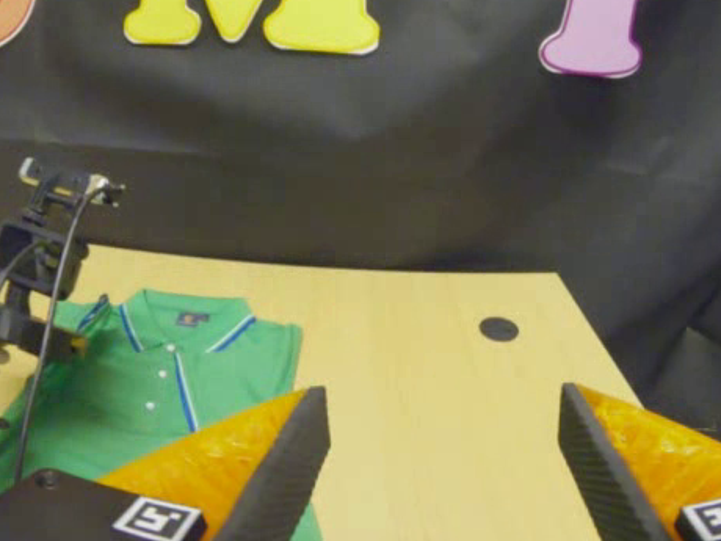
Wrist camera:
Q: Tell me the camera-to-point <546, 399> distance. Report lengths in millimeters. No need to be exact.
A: Approximately 557mm
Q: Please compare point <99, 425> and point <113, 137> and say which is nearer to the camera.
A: Point <99, 425>
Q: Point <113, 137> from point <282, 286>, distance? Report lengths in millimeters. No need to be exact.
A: Approximately 365mm
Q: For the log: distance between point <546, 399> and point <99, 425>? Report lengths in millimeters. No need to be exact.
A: Approximately 507mm
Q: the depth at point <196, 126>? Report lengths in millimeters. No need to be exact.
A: Approximately 671mm
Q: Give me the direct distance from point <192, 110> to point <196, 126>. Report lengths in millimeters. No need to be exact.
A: Approximately 27mm
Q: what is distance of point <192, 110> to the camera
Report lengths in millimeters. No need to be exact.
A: Approximately 657mm
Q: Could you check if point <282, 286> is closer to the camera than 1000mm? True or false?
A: True
